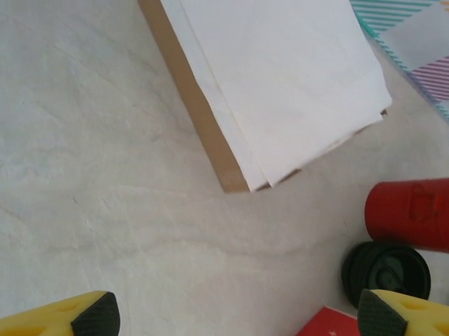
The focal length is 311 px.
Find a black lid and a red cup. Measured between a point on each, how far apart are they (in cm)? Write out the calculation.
Black lid: at (386, 272), depth: about 36.9 cm
Red cup: at (418, 213), depth: about 34.7 cm
Difference across the image: about 7.7 cm
Depth difference = 36.9 - 34.7 = 2.2 cm
Total distance = sqrt(difference across the image^2 + depth difference^2) = sqrt(7.7^2 + 2.2^2) = 8.0 cm
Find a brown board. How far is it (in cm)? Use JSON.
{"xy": [195, 102], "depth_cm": 27.4}
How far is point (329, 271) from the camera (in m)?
0.382
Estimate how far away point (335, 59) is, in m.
0.316
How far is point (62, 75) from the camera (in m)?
0.254
